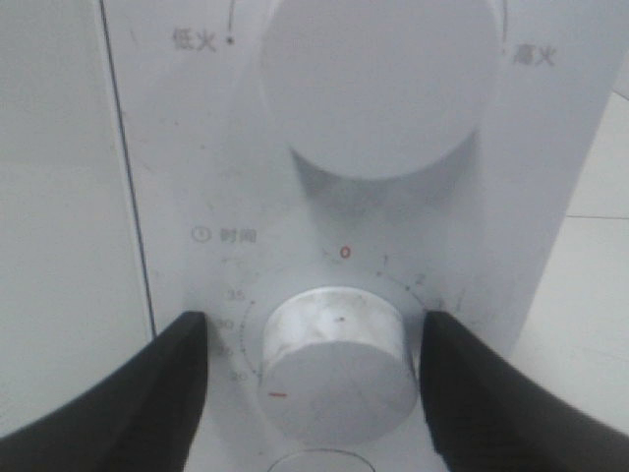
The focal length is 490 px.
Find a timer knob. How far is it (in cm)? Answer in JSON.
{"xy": [334, 364], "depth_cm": 10.6}
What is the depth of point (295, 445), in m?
0.148
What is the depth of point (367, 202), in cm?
10.4
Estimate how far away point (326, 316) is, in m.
0.109
